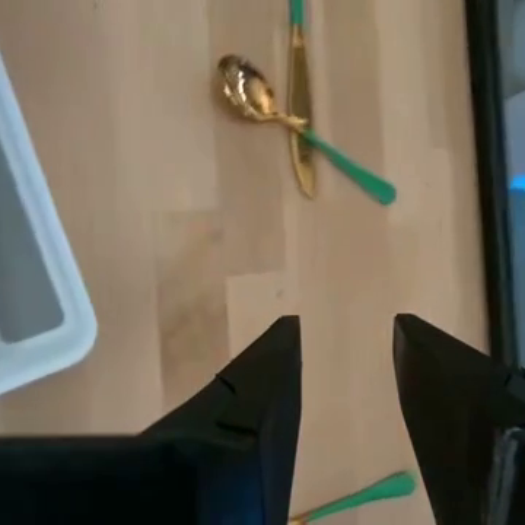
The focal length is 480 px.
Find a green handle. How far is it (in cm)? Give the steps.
Pixel: (379, 188)
Opposite edges: (303, 132), (394, 200)
Apparent span = sqrt((394 - 303)^2 + (200 - 132)^2) = 114 px
Physical span ≈ 9.5 cm
Depth = focal length * physical span / apparent span = 480 * 9.5 / 114 = 40.0 cm
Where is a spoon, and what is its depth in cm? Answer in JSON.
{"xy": [247, 89], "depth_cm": 33.6}
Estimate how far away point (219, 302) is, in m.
0.336
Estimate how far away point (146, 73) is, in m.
0.320
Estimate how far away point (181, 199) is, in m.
0.327
